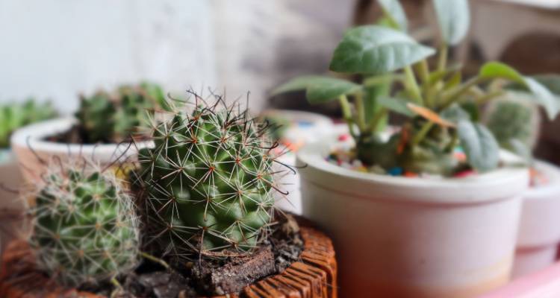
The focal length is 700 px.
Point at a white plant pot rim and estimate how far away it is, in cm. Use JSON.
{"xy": [411, 185], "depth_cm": 33.2}
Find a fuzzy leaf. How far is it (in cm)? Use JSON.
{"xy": [376, 51], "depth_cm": 31.9}
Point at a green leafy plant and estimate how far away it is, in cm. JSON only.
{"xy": [208, 181], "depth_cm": 28.3}
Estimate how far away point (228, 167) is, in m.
0.29
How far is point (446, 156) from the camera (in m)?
0.38
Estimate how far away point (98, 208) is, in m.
0.31
